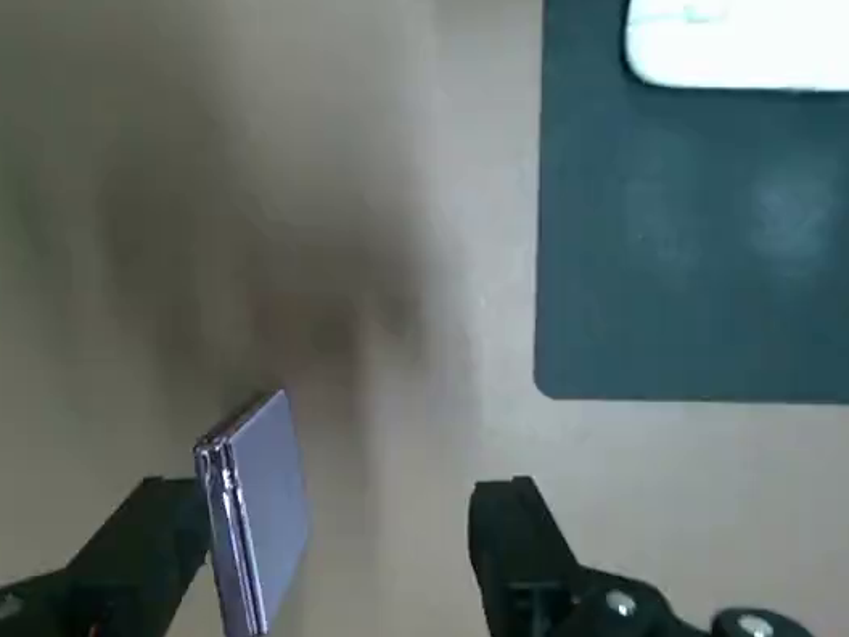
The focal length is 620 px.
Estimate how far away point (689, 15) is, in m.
0.254
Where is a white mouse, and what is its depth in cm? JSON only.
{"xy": [753, 23], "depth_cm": 25.0}
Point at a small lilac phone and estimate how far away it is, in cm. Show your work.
Location: (250, 510)
Edge pixels: (239, 414), (274, 614)
Apparent span = √((274 - 239)² + (614 - 414)²) = 203 px
True span ≈ 7.3 cm
Depth = focal length · true span / apparent span = 620 · 7.3 / 203 = 22.3 cm
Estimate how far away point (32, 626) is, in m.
0.086
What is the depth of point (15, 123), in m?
0.303
